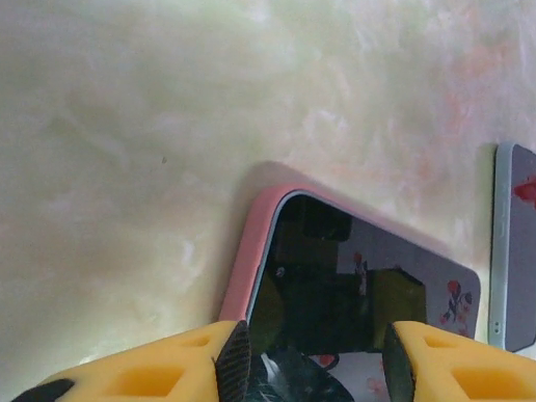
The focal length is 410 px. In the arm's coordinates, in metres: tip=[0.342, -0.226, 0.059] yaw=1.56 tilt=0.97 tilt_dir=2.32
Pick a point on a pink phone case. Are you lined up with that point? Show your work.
Pink phone case: pixel (252, 261)
Going straight down, the gripper lands at: (224, 295)
Offset right in the picture ≈ 0.006 m
Offset up in the picture ≈ 0.010 m
Picture right, in the arm's axes = (cos(yaw), sin(yaw)) = (cos(1.56), sin(1.56)) = (0.011, 1.000)
Picture up, in the arm's axes = (-sin(yaw), cos(yaw)) = (-1.000, 0.011)
Move = offset right × picture right + offset up × picture up = 0.006 × (0.011, 1.000) + 0.010 × (-1.000, 0.011) = (-0.010, 0.006) m
New position = tip + move = (0.342, -0.226) + (-0.010, 0.006) = (0.332, -0.220) m
Distance to move = √((-0.010)² + 0.006²) = 0.012 m
Lined up (within 0.02 m)? 0.012 < 0.02, so yes
